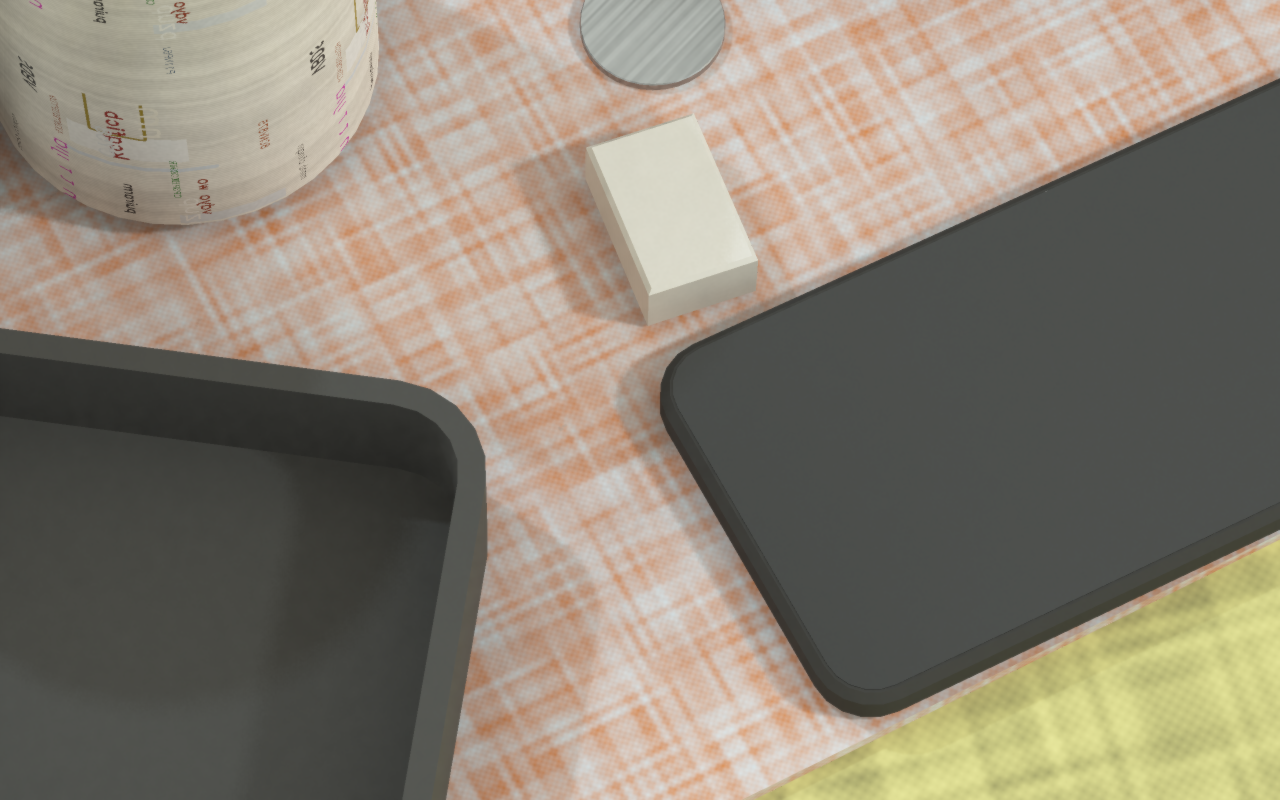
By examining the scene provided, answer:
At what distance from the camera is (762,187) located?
840 mm

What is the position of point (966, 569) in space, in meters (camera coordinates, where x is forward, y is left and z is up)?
(0.798, -0.053, -0.028)

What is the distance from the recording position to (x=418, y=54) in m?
0.851

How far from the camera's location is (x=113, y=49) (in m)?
0.778

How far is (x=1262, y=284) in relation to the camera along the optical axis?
823 mm

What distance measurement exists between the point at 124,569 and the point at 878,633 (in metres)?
0.123

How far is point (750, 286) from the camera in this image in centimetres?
82.7

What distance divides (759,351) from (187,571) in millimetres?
101

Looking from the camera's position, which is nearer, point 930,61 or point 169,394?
point 169,394

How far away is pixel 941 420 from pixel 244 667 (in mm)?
121

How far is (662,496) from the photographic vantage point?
813 millimetres

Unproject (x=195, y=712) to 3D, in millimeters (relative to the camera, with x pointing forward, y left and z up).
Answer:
(791, 71, -50)

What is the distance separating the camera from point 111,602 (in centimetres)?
79.9

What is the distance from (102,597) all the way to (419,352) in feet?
0.226

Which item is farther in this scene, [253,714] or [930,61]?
[930,61]

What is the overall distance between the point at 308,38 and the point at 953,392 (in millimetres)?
121

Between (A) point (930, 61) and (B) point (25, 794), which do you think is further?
(A) point (930, 61)

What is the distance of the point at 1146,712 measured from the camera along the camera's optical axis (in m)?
0.799

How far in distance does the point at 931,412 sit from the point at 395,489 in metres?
0.089

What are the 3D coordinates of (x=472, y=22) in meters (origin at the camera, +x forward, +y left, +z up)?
(0.854, 0.029, 0.066)

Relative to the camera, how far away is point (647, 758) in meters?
0.792
